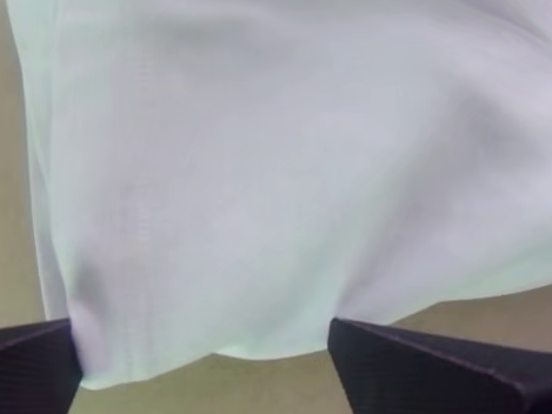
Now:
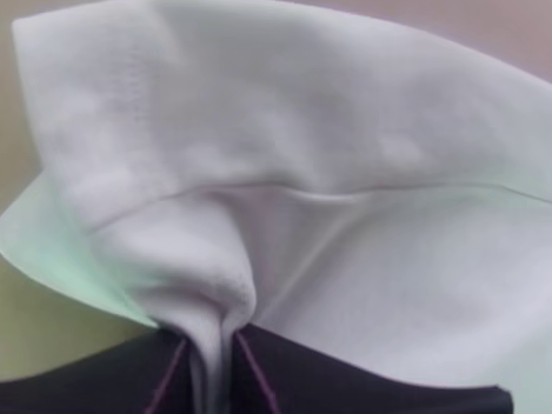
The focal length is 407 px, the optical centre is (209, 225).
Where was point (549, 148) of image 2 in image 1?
[518, 6]
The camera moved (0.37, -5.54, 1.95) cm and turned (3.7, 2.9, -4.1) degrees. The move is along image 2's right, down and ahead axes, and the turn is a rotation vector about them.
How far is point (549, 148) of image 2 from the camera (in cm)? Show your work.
In image 1: (518, 6)
Lens distortion: too large to triangulate
Depth ≈ 13.1 cm
